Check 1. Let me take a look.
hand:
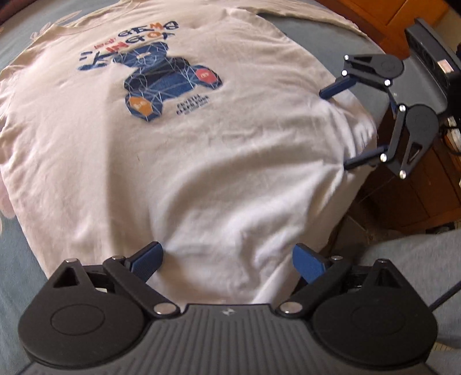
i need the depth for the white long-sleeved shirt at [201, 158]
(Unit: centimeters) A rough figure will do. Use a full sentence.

The white long-sleeved shirt at [201, 158] appears at a camera distance of 17 cm.

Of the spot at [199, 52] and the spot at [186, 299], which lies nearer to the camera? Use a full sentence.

Comparing how far the spot at [199, 52] and the spot at [186, 299] are from the camera, the nearer is the spot at [186, 299].

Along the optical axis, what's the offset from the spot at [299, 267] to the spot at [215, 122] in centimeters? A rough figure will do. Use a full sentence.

Relative to the spot at [299, 267], the spot at [215, 122] is further back by 6 cm.

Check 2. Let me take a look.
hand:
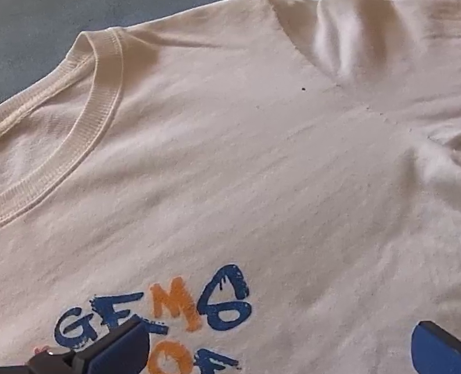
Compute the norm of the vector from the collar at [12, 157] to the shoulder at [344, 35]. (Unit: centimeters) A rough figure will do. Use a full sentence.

As the crow flies, the collar at [12, 157] to the shoulder at [344, 35] is 20 cm.

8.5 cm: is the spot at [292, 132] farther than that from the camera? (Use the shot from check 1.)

Yes

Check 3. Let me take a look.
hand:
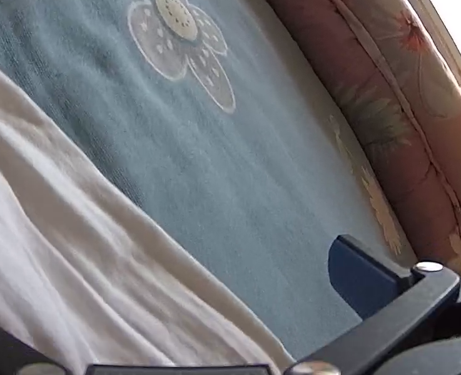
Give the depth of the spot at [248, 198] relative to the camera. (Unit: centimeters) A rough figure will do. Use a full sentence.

The spot at [248, 198] sits 32 cm from the camera.

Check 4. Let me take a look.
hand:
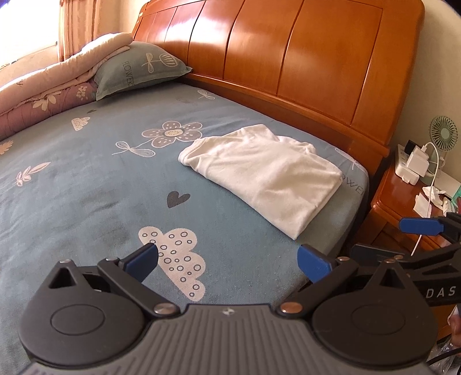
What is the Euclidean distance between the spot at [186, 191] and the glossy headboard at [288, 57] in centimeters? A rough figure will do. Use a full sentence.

The spot at [186, 191] and the glossy headboard at [288, 57] sit about 52 cm from each other.

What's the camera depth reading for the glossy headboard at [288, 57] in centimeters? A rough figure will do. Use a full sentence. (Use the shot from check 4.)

From the look of it, the glossy headboard at [288, 57] is 54 cm from the camera.

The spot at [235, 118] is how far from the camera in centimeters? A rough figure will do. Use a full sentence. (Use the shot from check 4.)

The spot at [235, 118] appears at a camera distance of 61 cm.

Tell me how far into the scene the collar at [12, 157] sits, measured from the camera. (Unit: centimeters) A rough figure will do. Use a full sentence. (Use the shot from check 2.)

From where the picture was taken, the collar at [12, 157] is about 22 cm away.

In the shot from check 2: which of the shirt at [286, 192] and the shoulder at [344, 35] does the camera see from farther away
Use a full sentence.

Comparing the shoulder at [344, 35] and the shirt at [286, 192], the more distant object is the shoulder.

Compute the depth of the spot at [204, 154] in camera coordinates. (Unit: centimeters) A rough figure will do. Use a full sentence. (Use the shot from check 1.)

The depth of the spot at [204, 154] is 17 cm.

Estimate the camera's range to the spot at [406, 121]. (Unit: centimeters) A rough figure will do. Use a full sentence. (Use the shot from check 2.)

The scene depth at the spot at [406, 121] is 21 cm.

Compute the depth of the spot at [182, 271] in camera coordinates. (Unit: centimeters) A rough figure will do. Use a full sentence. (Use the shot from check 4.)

The distance between the lens and the spot at [182, 271] is 26 cm.

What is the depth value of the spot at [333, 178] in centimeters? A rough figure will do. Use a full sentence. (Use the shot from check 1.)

From the lens, the spot at [333, 178] is about 20 cm away.

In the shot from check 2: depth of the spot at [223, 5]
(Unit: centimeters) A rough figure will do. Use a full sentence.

In camera coordinates, the spot at [223, 5] has a depth of 26 cm.

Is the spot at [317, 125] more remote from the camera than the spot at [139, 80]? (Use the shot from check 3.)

Yes

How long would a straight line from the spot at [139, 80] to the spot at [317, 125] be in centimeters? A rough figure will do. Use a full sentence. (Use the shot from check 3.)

The vector from the spot at [139, 80] to the spot at [317, 125] has a length of 36 cm.

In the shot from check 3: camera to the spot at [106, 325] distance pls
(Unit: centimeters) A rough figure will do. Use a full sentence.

The spot at [106, 325] sits 16 cm from the camera.

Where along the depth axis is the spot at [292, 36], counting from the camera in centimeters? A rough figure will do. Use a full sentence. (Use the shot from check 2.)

The estimated depth of the spot at [292, 36] from the camera is 25 cm.

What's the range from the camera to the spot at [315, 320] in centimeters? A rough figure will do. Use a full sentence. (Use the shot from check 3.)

Relative to the camera, the spot at [315, 320] sits at a depth of 32 cm.

